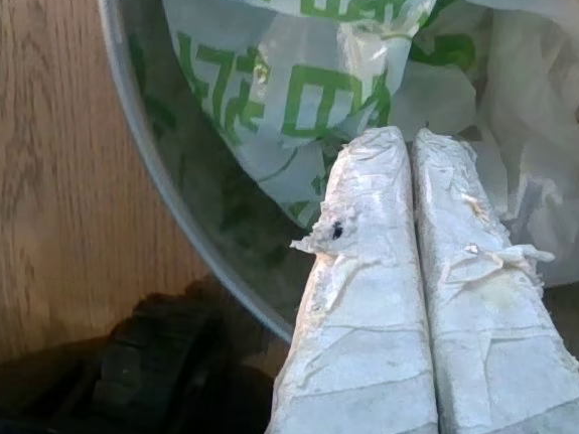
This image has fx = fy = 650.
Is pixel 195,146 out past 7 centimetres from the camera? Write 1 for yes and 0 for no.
1
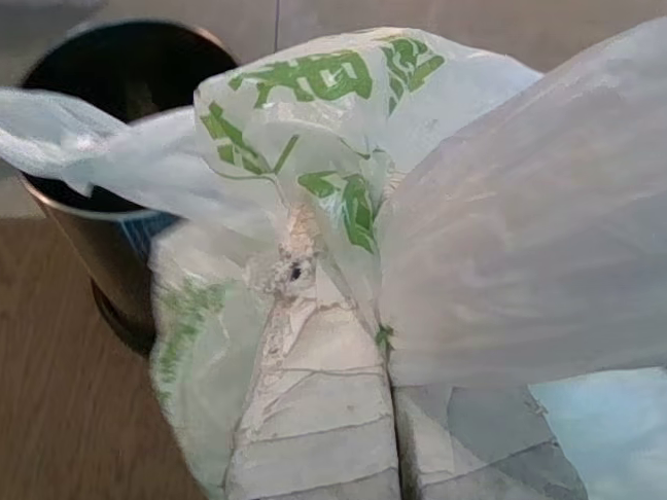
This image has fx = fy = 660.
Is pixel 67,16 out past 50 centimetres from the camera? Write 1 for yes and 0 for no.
1
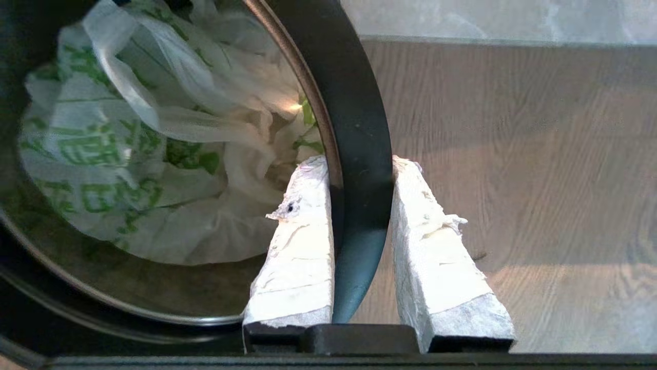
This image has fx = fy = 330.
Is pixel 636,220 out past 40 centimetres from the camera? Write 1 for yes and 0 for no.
1
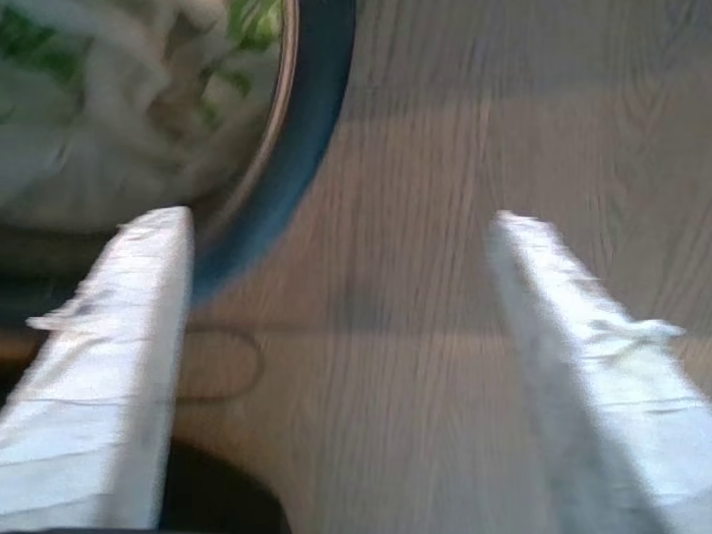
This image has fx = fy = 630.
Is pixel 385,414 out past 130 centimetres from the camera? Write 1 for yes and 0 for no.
0
